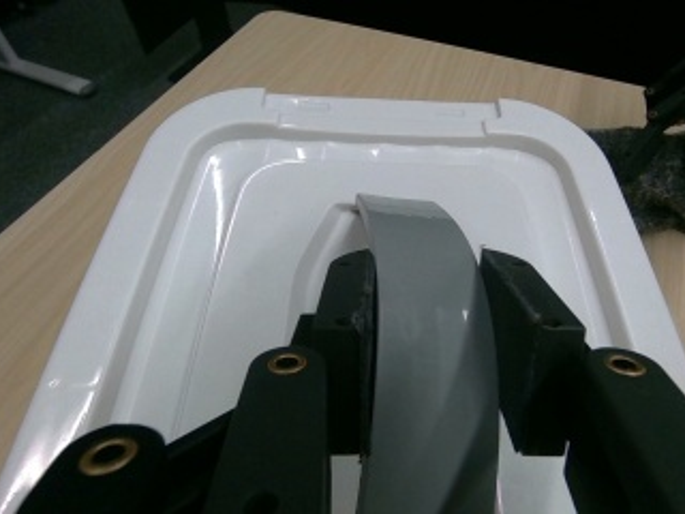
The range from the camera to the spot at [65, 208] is 0.417 metres.
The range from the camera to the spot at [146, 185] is 0.158 metres.
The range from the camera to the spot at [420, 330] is 0.082 metres.
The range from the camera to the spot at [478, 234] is 0.151 metres.
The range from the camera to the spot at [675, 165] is 0.340 metres.
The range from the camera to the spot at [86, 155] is 1.516 metres.
